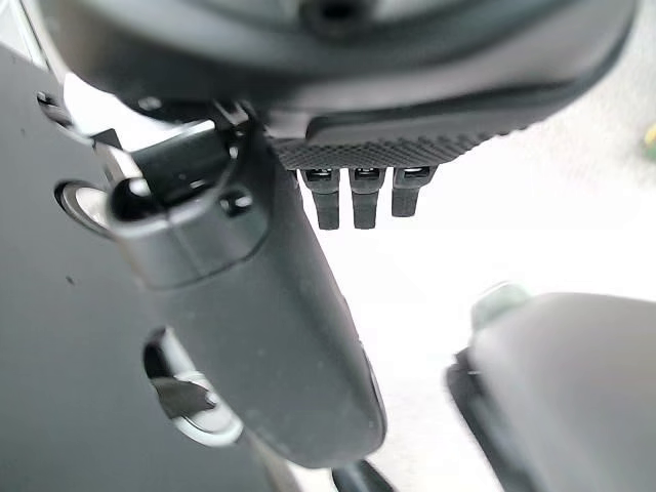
Tell me the distance between the camera and the surface at (621, 79).
=> 0.391 m.
What's the z-distance of the surface at (275, 78) from the camera?
=> 0.049 m.
Kindly provide the distance between the surface at (475, 272) and the surface at (320, 190).
=> 0.364 m.
How long would a straight line from the surface at (522, 258) to the surface at (621, 79) be?
=> 0.264 m.
